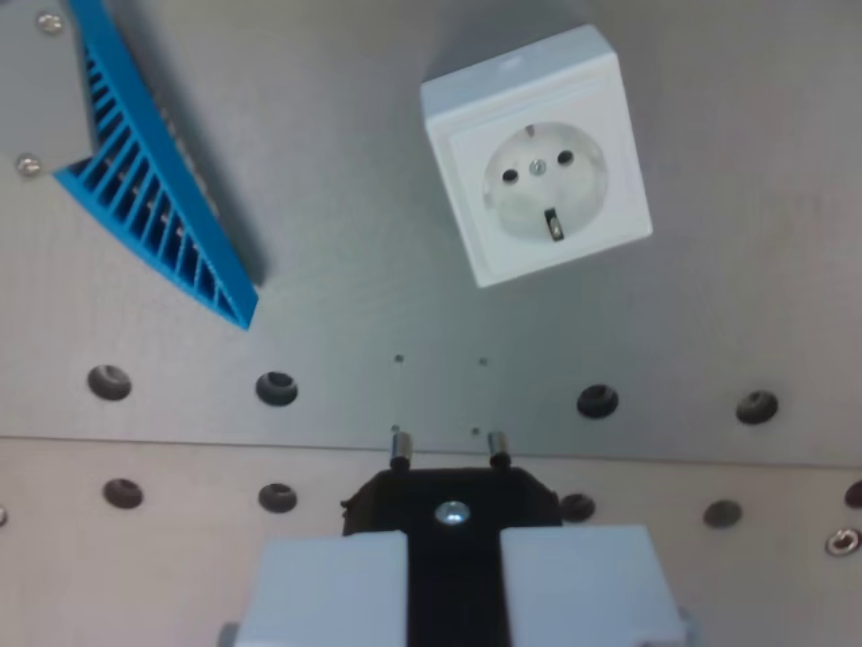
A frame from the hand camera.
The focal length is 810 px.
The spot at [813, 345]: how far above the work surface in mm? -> 0
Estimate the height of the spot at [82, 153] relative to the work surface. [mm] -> 38
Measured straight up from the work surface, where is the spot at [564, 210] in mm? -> 38
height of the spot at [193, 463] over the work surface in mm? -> 0
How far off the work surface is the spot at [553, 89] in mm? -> 47
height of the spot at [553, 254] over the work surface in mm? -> 49
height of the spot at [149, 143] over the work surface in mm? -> 30
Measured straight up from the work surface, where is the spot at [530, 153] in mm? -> 35
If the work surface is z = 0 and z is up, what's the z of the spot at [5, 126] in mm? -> 39
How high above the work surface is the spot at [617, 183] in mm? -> 49
